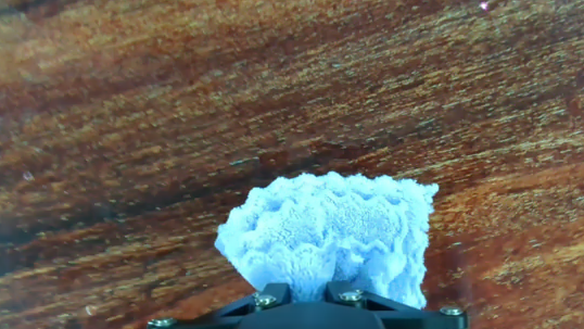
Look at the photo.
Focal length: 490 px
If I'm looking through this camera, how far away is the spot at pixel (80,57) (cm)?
28.6 centimetres

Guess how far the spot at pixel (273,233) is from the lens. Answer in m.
0.187 metres

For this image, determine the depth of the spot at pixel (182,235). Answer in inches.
11.3 inches

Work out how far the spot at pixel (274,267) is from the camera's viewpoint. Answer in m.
0.176 metres

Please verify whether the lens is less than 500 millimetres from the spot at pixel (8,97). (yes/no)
Yes

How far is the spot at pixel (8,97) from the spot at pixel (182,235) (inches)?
5.0 inches

